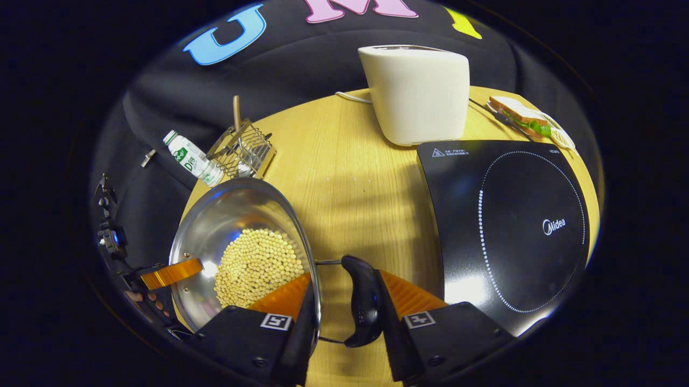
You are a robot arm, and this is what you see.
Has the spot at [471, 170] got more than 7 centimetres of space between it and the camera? Yes.
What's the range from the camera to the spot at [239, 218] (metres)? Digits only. 0.217
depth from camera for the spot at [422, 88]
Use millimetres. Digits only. 138
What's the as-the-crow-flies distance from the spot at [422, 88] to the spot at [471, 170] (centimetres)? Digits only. 11.2
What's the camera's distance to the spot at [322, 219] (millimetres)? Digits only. 220
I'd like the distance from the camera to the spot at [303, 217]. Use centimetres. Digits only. 22.9
